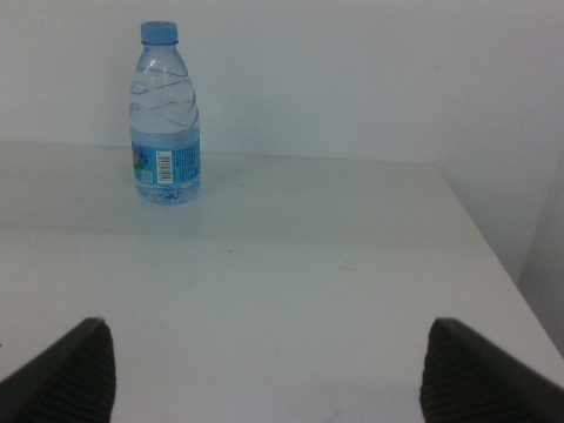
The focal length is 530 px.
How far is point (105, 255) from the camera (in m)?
0.45
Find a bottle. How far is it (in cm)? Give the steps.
Position in the image: (165, 118)
Edges: (131, 112), (197, 112)
Apparent span = 197 - 131 = 66 px
Real span: about 6.2 cm
Distance = focal length * real span / apparent span = 530 * 6.2 / 66 = 49.8 cm
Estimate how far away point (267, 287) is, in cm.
41.3
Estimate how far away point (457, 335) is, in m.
0.10
